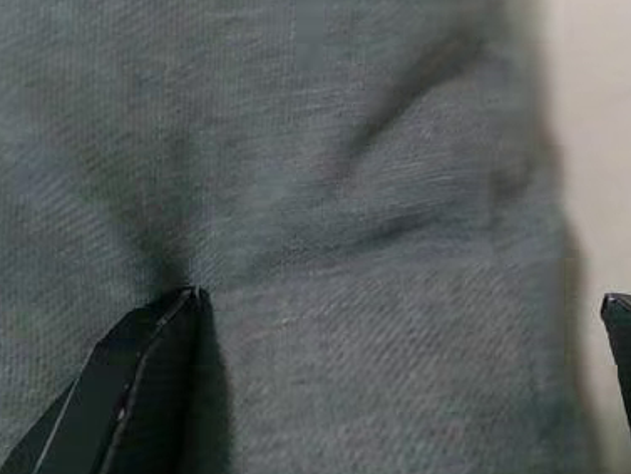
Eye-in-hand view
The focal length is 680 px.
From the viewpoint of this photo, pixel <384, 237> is 10.1cm away.
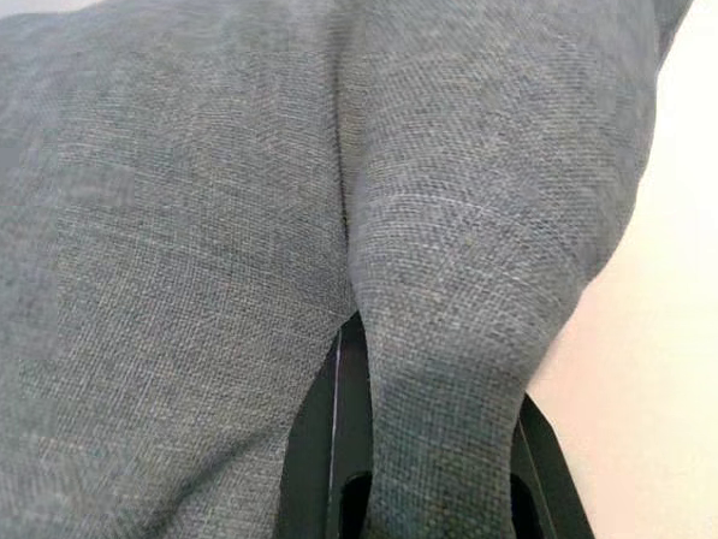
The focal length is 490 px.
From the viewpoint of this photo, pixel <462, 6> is 9.4cm away.
